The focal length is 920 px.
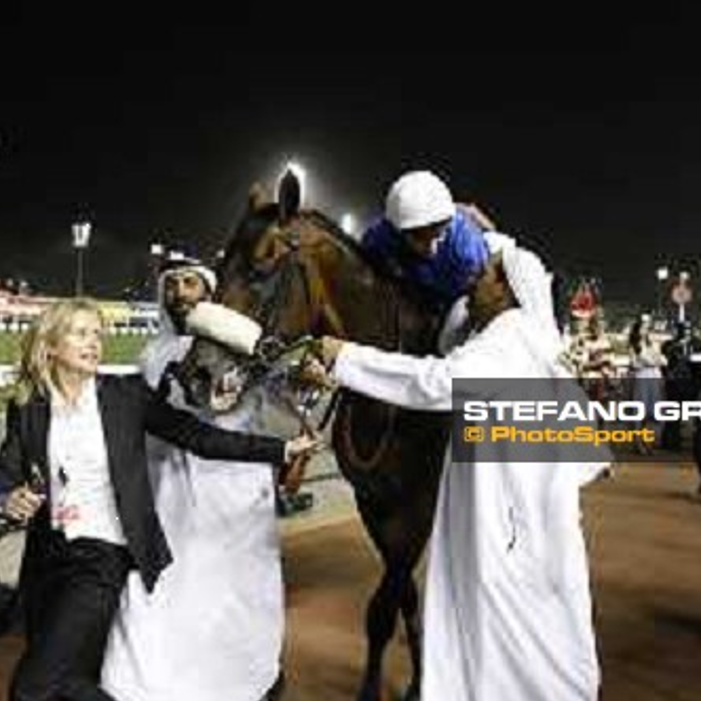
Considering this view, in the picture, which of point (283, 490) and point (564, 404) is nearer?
point (564, 404)

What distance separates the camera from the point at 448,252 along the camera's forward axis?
12.7 ft

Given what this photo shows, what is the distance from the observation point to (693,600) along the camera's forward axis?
6110 mm

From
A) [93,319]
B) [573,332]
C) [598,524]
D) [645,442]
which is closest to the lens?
[93,319]

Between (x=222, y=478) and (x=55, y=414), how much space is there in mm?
873

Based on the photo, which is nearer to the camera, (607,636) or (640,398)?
(640,398)

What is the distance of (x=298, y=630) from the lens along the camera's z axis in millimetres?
5170

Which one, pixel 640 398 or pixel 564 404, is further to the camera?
pixel 640 398

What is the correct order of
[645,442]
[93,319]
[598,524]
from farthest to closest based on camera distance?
[598,524]
[645,442]
[93,319]

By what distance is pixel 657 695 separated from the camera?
4476mm

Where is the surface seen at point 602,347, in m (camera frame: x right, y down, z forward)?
(1.36, -0.02, 5.01)

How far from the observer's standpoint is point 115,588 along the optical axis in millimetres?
3168

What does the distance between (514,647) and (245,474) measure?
4.25 feet

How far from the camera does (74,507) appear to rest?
3.13 metres

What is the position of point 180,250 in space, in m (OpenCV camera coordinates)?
(-1.31, -0.77, 6.99)

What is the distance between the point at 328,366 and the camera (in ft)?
10.7

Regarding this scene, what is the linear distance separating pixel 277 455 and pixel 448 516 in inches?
25.7

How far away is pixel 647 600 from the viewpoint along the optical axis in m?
6.06

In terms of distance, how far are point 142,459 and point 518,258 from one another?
1.50 metres

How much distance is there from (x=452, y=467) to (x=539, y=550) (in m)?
0.41

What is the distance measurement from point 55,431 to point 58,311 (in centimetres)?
41

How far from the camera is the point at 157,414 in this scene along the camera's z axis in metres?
3.33

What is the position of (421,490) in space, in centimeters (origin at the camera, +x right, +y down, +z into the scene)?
(31, 61, 406)
